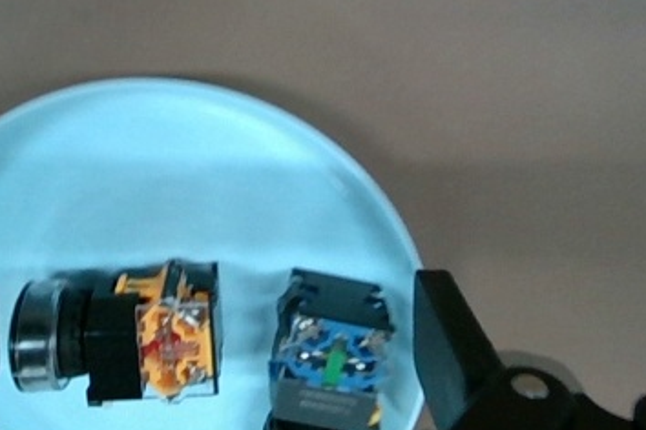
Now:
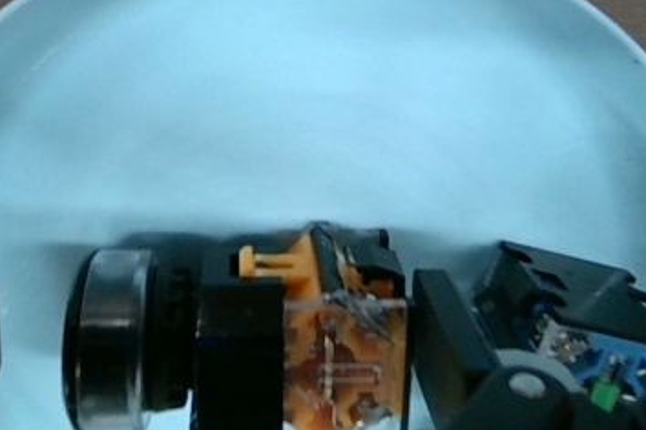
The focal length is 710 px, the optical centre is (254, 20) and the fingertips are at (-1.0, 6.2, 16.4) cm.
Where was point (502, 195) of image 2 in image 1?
[291, 241]
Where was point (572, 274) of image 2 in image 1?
[330, 286]
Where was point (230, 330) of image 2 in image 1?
[105, 324]
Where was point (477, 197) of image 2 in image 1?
[277, 242]
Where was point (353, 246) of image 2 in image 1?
[191, 273]
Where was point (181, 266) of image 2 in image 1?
[82, 288]
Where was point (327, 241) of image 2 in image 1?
[176, 270]
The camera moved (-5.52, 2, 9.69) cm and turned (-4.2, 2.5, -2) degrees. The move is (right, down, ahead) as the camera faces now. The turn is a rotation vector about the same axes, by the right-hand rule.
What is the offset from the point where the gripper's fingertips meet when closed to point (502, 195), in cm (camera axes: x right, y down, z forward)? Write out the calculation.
In image 1: (291, 241)
Lens distortion: small
Without the rotation = (291, 241) rotated by (4.2, -2.5, 2) degrees = (253, 185)
Disparity in x = 253 - 502 = -249 px
Pixels from centre = 253 - 254 = -1 px
Depth = (focal length * move right - pixels from centre * move ahead) / disparity = (710 * (-5.52) - (-1) * 9.69) / (-249) = (-3919.2 - (-9.69)) / (-249) = -3909.51 / (-249) = 15.7 cm
Right of the camera = (x - centre x) * depth / focal length = (502 - 254) * 15.7 / 710 = 5.5 cm
Down from the camera = (y - centre y) * depth / focal length = (195 - 20) * 15.7 / 710 = 3.9 cm
From the fingertips = (right, down, depth) - fingertips = (5.5, 3.9, 15.7) - (-1.0, 6.2, 16.4) = (6.5, -2.3, -0.7) cm
Between the fingers? no
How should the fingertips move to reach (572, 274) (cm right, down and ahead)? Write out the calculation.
In image 1: (330, 286)
Lens distortion: small
Without the rotation = (330, 286) rotated by (4.2, -2.5, 2) degrees = (289, 229)
Disparity in x = 289 - 572 = -283 px
Pixels from centre = 289 - 254 = 35 px
Depth = (focal length * move right - pixels from centre * move ahead) / disparity = (710 * (-5.52) - 35 * 9.69) / (-283) = (-3919.2 - 339.15) / (-283) = -4258.35 / (-283) = 15.0 cm
Right of the camera = (x - centre x) * depth / focal length = (572 - 254) * 15.0 / 710 = 6.7 cm
Down from the camera = (y - centre y) * depth / focal length = (274 - 20) * 15.0 / 710 = 5.4 cm
From the fingertips = (right, down, depth) - fingertips = (6.7, 5.4, 15.0) - (-1.0, 6.2, 16.4) = (7.7, -0.8, -1.4) cm
Between the fingers? no
